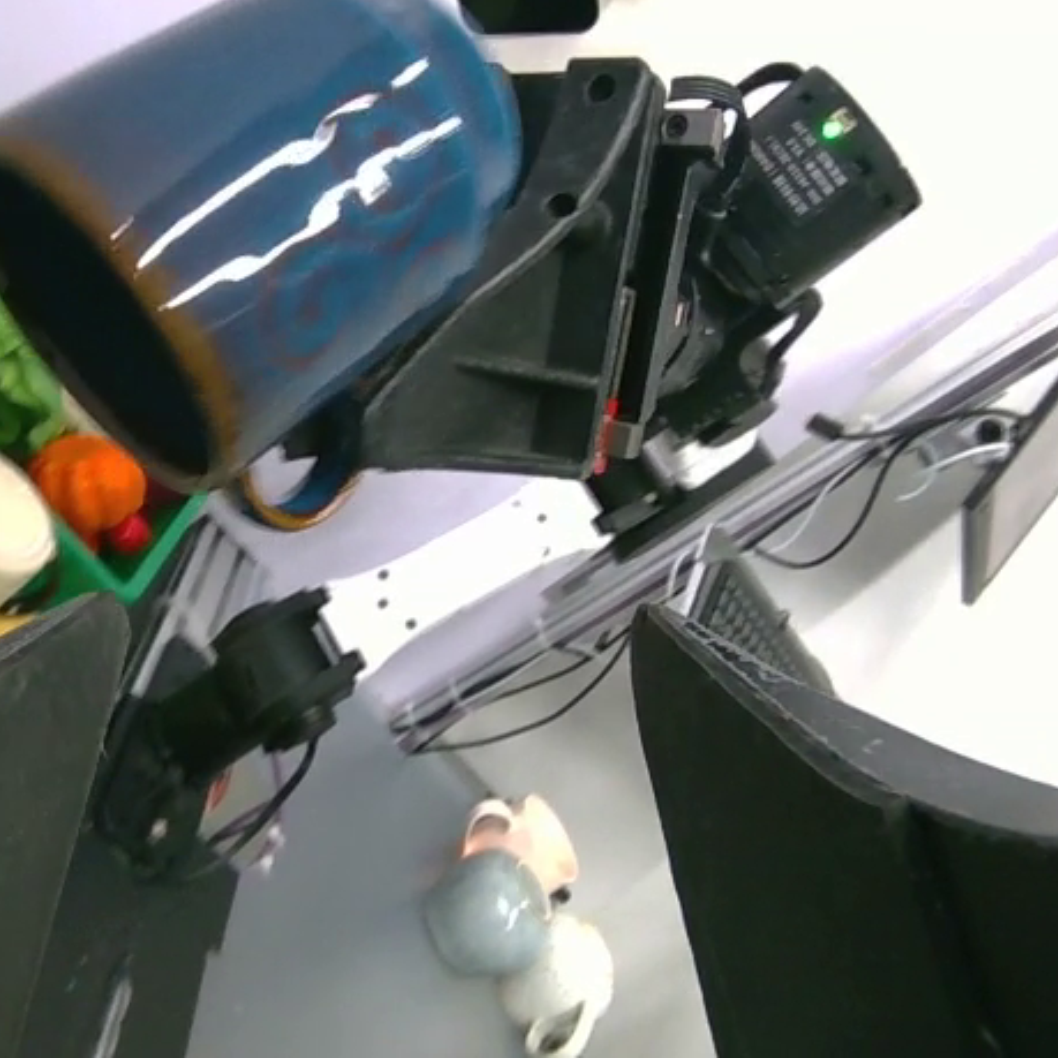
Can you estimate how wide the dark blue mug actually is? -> 0.056 m or so.
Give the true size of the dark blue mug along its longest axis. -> Roughly 0.084 m at its longest.
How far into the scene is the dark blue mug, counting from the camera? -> The camera is 0.117 m from the dark blue mug.
